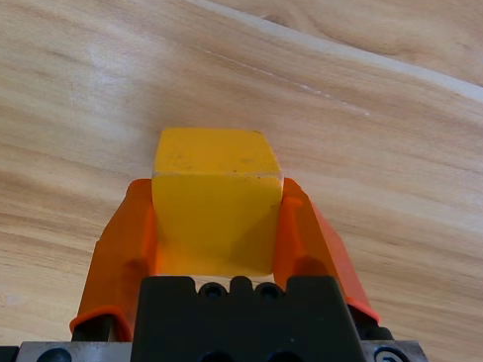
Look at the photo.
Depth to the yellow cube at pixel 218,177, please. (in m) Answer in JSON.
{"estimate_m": 0.119}
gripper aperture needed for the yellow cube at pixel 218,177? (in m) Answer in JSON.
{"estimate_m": 0.040}
